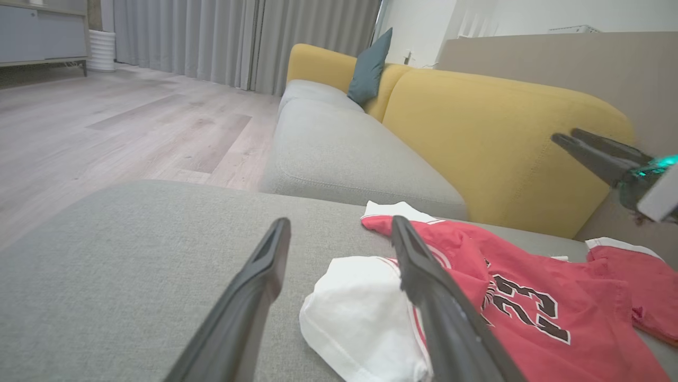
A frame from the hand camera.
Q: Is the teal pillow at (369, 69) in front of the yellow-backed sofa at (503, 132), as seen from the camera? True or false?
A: False
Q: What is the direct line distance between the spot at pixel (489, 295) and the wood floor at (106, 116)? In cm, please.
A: Just about 205.1cm.
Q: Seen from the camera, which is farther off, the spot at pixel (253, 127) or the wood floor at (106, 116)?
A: That's the spot at pixel (253, 127).
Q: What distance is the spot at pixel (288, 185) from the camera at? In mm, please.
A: Estimated at 599mm.
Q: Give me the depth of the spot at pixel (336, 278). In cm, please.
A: Roughly 22.0cm from the viewpoint.
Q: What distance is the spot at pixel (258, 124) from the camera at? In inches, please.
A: Roughly 82.5in from the viewpoint.
